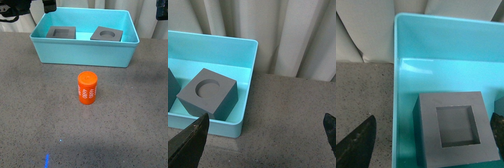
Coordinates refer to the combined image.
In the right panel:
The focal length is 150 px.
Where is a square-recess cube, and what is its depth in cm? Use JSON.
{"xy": [455, 129], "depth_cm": 18.9}
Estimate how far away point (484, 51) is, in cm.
30.4
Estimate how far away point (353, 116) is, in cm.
25.0
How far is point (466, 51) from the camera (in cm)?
30.0
